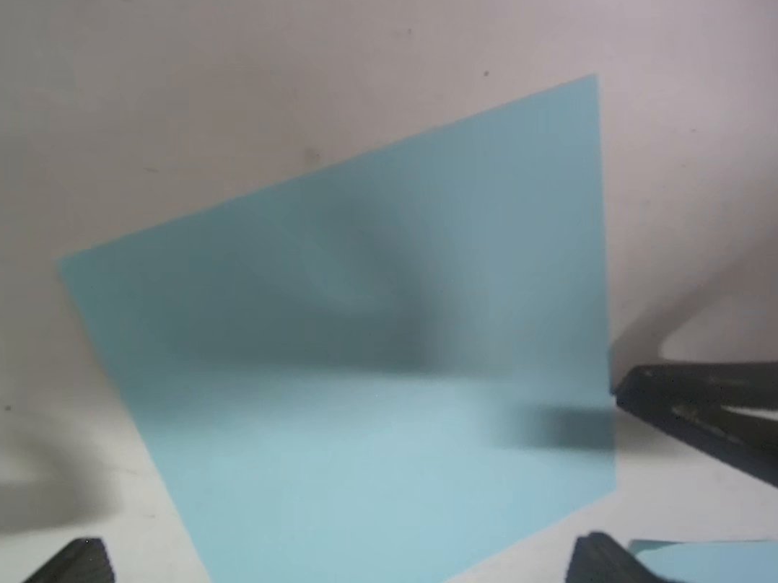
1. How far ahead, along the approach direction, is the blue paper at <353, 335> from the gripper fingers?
The blue paper at <353, 335> is 3.2 cm ahead.
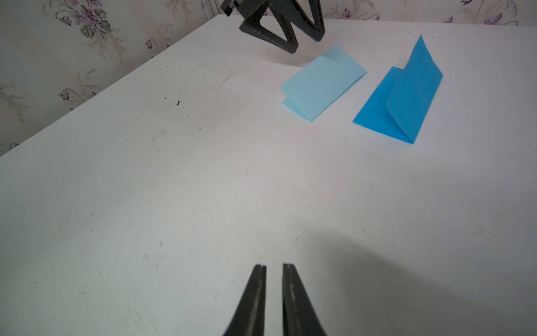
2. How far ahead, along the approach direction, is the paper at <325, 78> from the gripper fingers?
The paper at <325, 78> is 21.4 cm ahead.
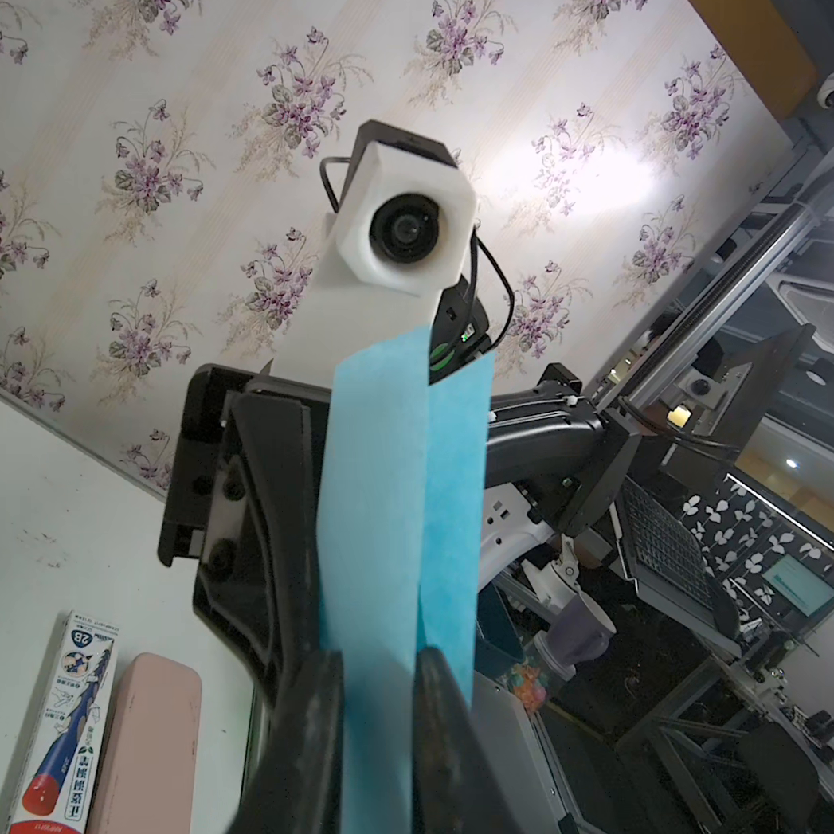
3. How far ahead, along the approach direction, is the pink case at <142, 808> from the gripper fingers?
The pink case at <142, 808> is 15.1 cm ahead.
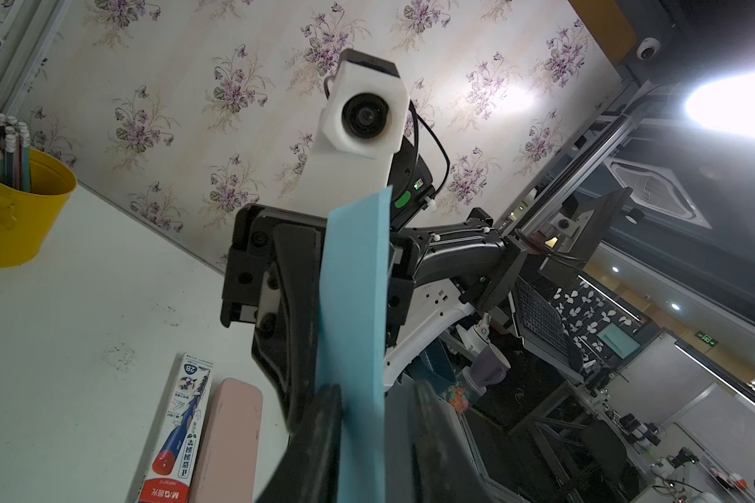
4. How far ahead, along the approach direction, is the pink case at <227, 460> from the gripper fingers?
The pink case at <227, 460> is 16.2 cm ahead.
